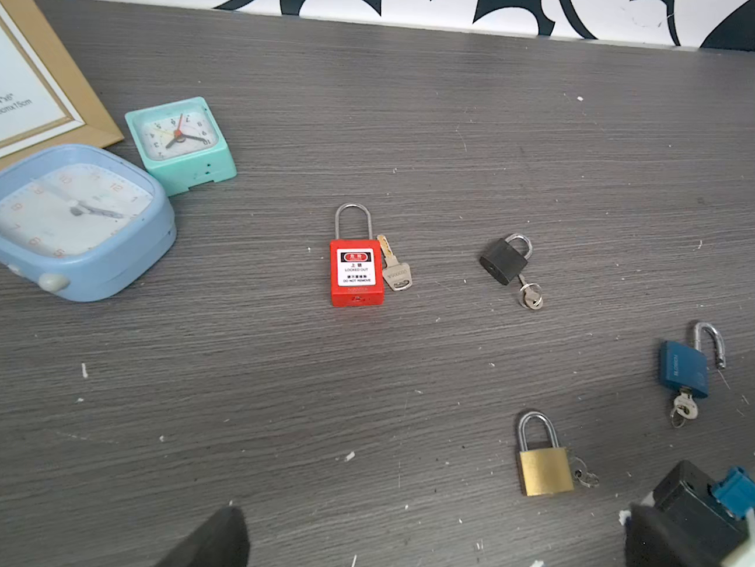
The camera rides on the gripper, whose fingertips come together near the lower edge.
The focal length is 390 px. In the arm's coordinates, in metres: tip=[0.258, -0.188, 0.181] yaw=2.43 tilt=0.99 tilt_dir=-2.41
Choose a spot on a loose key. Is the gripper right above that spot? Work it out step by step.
Loose key: at (395, 267)
Going straight down, the gripper lands at: (377, 543)
Gap right in the picture ≈ 0.004 m
Gap up in the picture ≈ 0.187 m
Picture right, in the arm's axes = (cos(yaw), sin(yaw)) = (cos(2.43), sin(2.43)) = (-0.757, 0.653)
Picture up, in the arm's axes = (-sin(yaw), cos(yaw)) = (-0.653, -0.757)
Move = gap right × picture right + gap up × picture up = 0.004 × (-0.757, 0.653) + 0.187 × (-0.653, -0.757) = (-0.125, -0.139) m
New position = tip + move = (0.258, -0.188) + (-0.125, -0.139) = (0.133, -0.327) m
Length of the move = √((-0.125)² + (-0.139)²) = 0.187 m
Lined up (within 0.02 m)? 0.187 ≥ 0.02, so no
